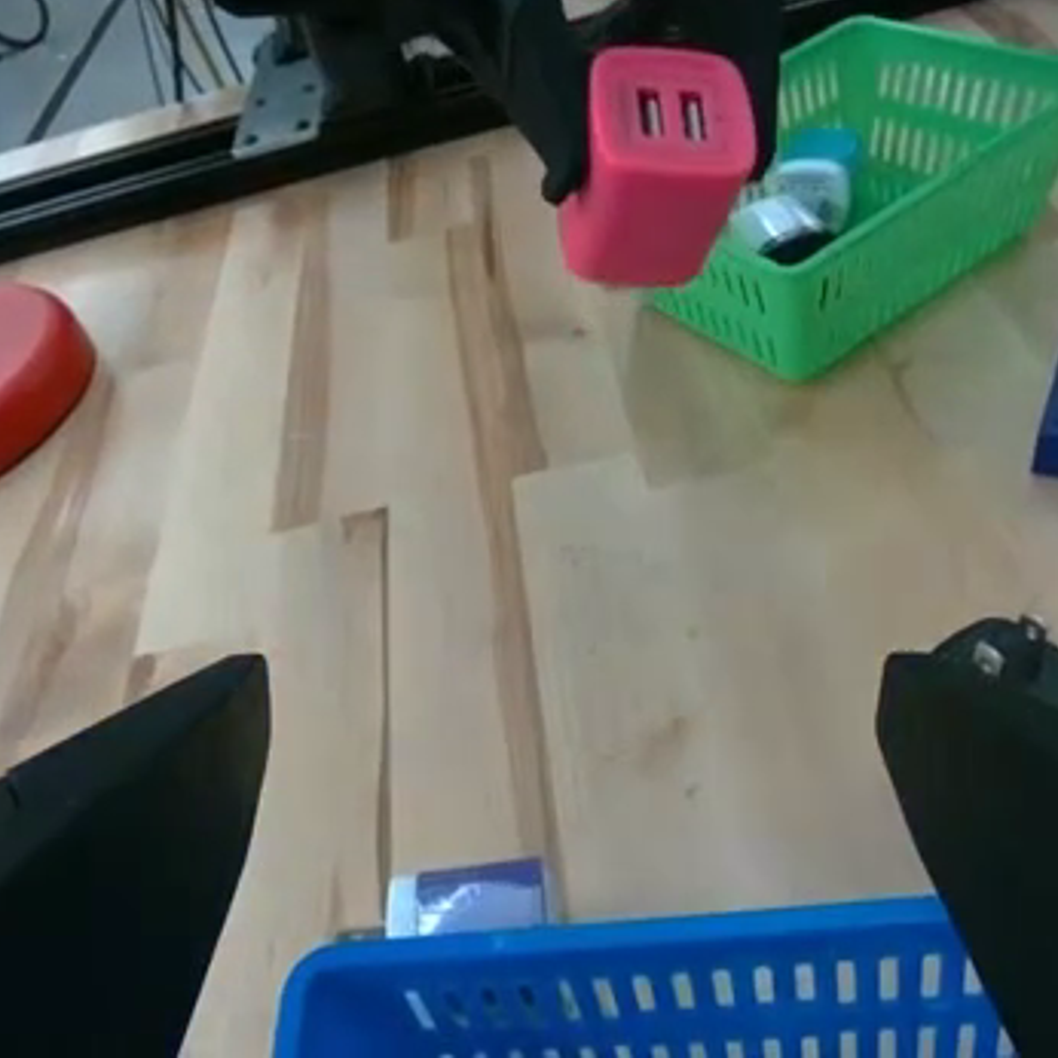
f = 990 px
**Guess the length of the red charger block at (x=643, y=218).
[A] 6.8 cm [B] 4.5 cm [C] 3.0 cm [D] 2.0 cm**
[B] 4.5 cm

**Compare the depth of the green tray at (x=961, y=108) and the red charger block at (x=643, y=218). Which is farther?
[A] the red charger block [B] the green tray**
[B] the green tray

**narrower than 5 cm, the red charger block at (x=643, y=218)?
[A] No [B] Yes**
[B] Yes

